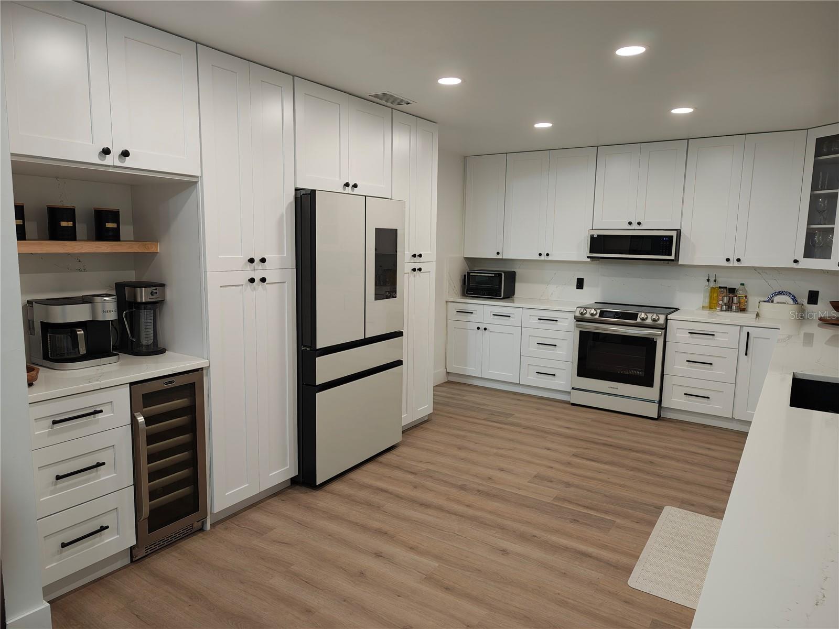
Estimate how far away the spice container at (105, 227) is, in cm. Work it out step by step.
Edge pixels: (107, 208), (107, 241)
Physical size ≈ 16.3 cm
Apparent size = 241 - 208 = 33 px
Focal length ≈ 580 px
Distance = focal length × physical size / apparent size = 580 × 16.3 / 33 = 286.5 cm
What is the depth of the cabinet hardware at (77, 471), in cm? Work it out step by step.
Edge pixels: (55, 478), (105, 462)
Physical size ≈ 21.9 cm
Apparent size = √((105 - 55)² + (478 - 462)²) = 52 px
Distance = focal length × physical size / apparent size = 580 × 21.9 / 52 = 244.3 cm
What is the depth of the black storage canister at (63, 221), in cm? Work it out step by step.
Edge pixels: (61, 205), (61, 240)
Physical size ≈ 16.7 cm
Apparent size = 240 - 205 = 35 px
Distance = focal length × physical size / apparent size = 580 × 16.7 / 35 = 276.7 cm
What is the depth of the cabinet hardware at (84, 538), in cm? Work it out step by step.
Edge pixels: (60, 546), (108, 526)
Physical size ≈ 22.3 cm
Apparent size = √((108 - 60)² + (546 - 526)²) = 52 px
Distance = focal length × physical size / apparent size = 580 × 22.3 / 52 = 248.7 cm
